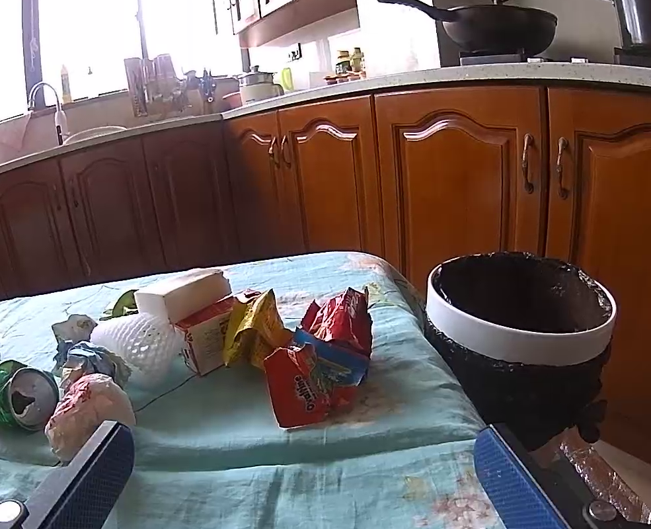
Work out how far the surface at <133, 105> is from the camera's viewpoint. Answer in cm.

I'd say 166.0 cm.

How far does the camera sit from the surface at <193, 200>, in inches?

Approximately 62.2 in.

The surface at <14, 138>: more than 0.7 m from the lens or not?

yep

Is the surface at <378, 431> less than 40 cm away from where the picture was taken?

yep

